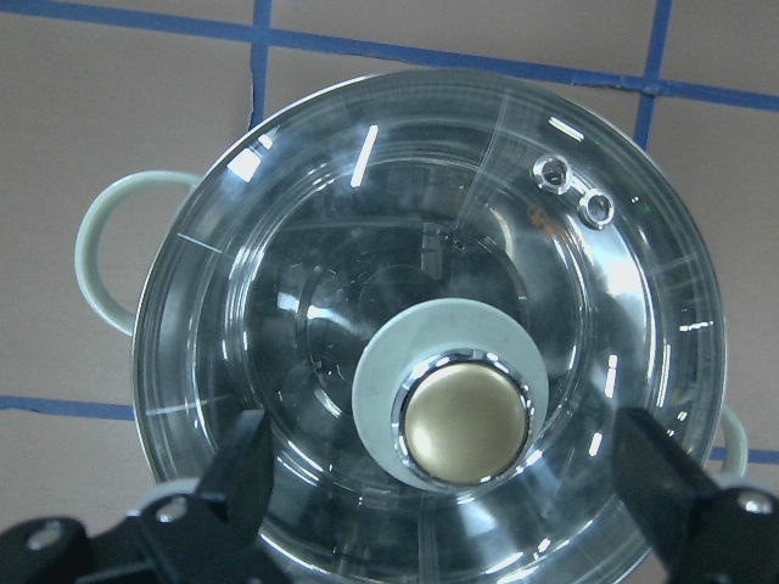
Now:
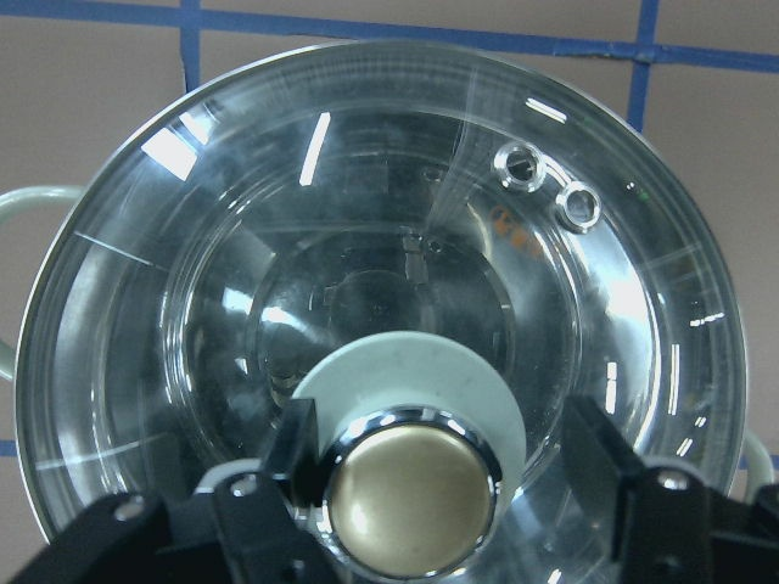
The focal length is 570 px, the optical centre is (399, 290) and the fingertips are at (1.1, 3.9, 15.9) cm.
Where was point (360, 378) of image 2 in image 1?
[422, 334]
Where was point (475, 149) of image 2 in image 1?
[501, 159]
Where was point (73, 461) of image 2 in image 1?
[170, 410]
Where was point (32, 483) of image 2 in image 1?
[142, 426]
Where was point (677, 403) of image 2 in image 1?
[664, 397]
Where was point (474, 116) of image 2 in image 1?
[504, 131]
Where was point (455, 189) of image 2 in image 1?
[481, 192]
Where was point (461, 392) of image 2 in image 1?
[502, 347]
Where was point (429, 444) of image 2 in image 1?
[479, 378]
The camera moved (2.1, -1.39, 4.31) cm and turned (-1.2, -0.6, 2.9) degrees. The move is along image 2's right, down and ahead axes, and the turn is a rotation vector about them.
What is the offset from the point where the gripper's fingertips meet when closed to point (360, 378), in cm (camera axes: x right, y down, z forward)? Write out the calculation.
Match in image 1: (422, 334)
Lens distortion: small
With the camera's turn undone = (422, 334) rotated by (1.2, 0.6, -2.9) degrees = (430, 321)
Disparity in x = 430 - 360 = 70 px
Pixels from centre = 430 - 399 = 31 px
Depth = (focal length × move right - pixels from centre × move ahead) / disparity = (570 × 2.1 - 31 × 4.31) / 70 = (1197 - 133.61) / 70 = 1063.39 / 70 = 15.2 cm
Right of the camera = (x - centre x) × depth / focal length = (360 - 399) × 15.2 / 570 = -1.0 cm
Down from the camera = (y - centre y) × depth / focal length = (378 - 290) × 15.2 / 570 = 2.3 cm
From the fingertips = (right, down, depth) - fingertips = (-1.0, 2.3, 15.2) - (1.1, 3.9, 15.9) = (-2.1, -1.6, -0.7) cm
If I closed now, would that point be between the fingertips? maybe
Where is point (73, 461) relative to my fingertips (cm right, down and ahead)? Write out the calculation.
Match in image 1: (170, 410)
Lens distortion: small
With the camera's turn undone = (170, 410) rotated by (1.2, 0.6, -2.9) degrees = (184, 408)
Disparity in x = 184 - 73 = 111 px
Pixels from centre = 184 - 399 = -215 px
Depth = (focal length × move right - pixels from centre × move ahead) / disparity = (570 × 2.1 - (-215) × 4.31) / 111 = (1197 - (-926.65)) / 111 = 2123.65 / 111 = 19.1 cm
Right of the camera = (x - centre x) × depth / focal length = (73 - 399) × 19.1 / 570 = -10.9 cm
Down from the camera = (y - centre y) × depth / focal length = (461 - 290) × 19.1 / 570 = 5.7 cm
From the fingertips = (right, down, depth) - fingertips = (-10.9, 5.7, 19.1) - (1.1, 3.9, 15.9) = (-12.0, 1.8, 3.2) cm
If I closed now, would that point be between the fingertips? no
